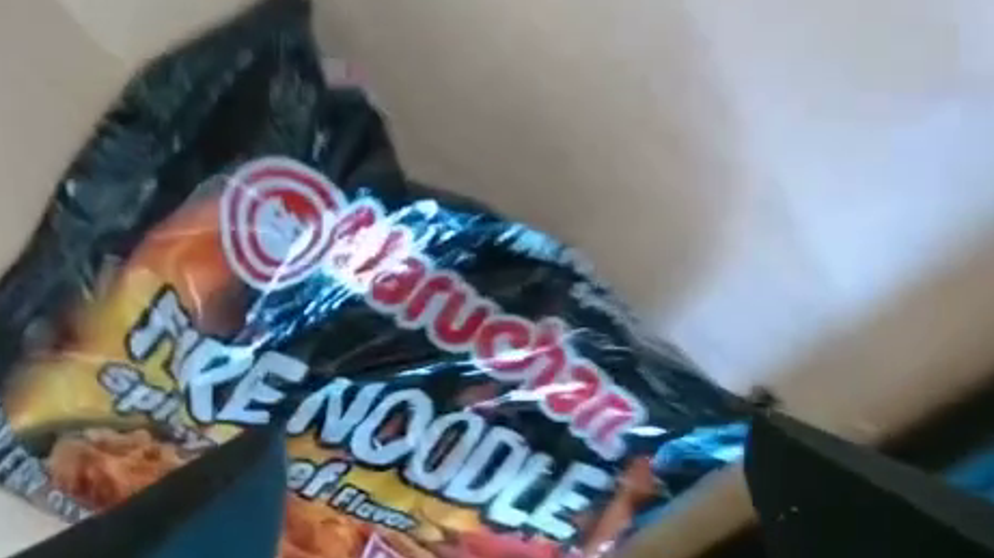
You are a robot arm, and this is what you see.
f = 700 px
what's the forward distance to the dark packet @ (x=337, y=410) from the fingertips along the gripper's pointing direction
Approximately 27mm
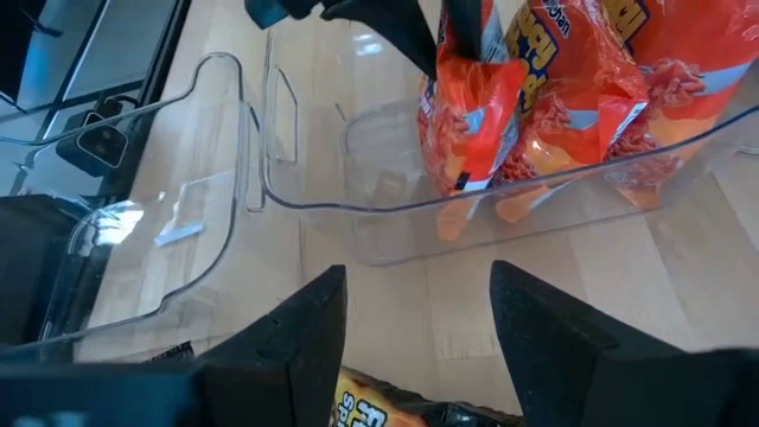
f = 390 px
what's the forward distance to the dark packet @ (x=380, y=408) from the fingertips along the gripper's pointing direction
Approximately 39mm
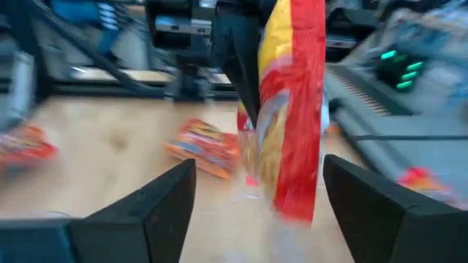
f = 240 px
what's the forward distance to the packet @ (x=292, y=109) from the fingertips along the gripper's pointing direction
Approximately 9mm
